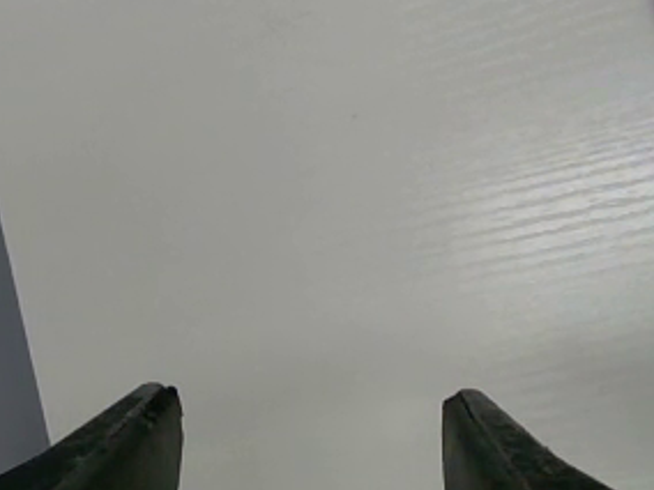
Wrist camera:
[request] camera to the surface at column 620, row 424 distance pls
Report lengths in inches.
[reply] 10.1
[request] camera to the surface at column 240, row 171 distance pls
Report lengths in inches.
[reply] 12.2
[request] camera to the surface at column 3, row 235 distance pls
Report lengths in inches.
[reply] 13.9
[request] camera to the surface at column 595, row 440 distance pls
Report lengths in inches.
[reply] 10.2
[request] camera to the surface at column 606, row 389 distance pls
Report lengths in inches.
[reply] 10.2
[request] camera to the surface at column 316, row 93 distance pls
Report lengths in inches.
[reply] 11.7
